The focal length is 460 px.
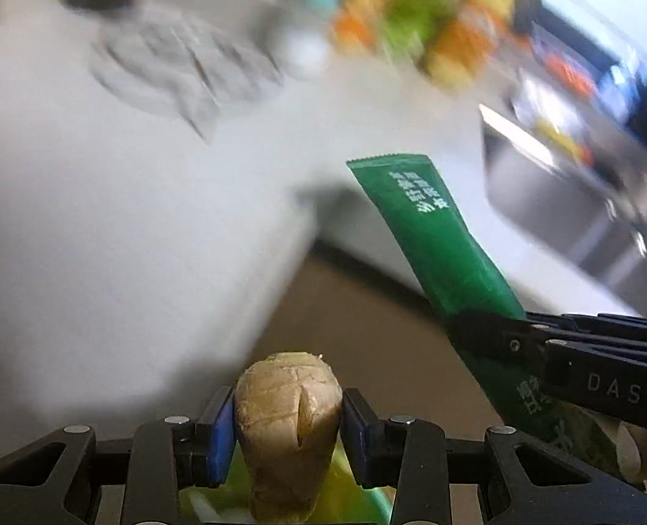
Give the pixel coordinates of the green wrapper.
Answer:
(437, 240)

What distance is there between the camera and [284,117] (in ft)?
1.252

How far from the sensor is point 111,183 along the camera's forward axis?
0.246m

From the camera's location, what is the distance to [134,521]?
58 mm

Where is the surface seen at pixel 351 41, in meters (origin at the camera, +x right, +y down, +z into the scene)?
(0.043, -0.304, 0.580)

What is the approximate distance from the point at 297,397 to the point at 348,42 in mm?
569

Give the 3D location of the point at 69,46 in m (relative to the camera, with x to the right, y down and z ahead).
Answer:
(-0.234, -0.211, 0.353)

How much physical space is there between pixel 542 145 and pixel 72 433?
0.823 meters

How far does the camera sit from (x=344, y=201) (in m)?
0.333

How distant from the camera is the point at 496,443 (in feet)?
0.285

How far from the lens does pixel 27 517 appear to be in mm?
52

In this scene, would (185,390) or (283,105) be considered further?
(283,105)

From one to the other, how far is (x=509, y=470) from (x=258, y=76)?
1.413ft

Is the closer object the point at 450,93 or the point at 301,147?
the point at 301,147

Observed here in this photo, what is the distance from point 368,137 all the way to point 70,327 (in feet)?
1.050

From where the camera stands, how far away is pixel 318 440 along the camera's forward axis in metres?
0.121

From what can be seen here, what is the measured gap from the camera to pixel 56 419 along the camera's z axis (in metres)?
0.145

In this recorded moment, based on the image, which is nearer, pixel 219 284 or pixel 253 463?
pixel 253 463
